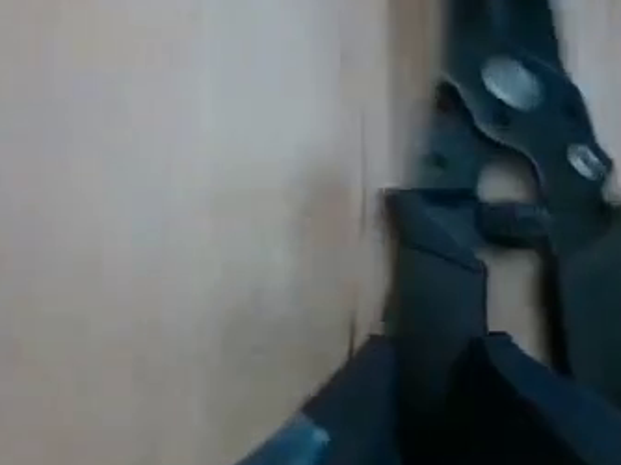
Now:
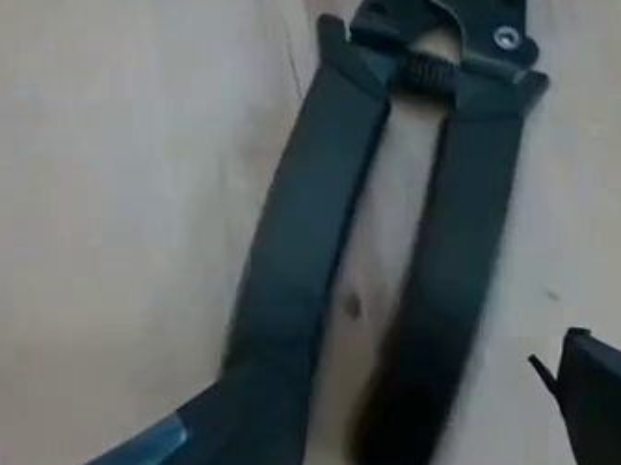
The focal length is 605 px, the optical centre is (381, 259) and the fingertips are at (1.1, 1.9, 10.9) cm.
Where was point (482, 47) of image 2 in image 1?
[560, 177]
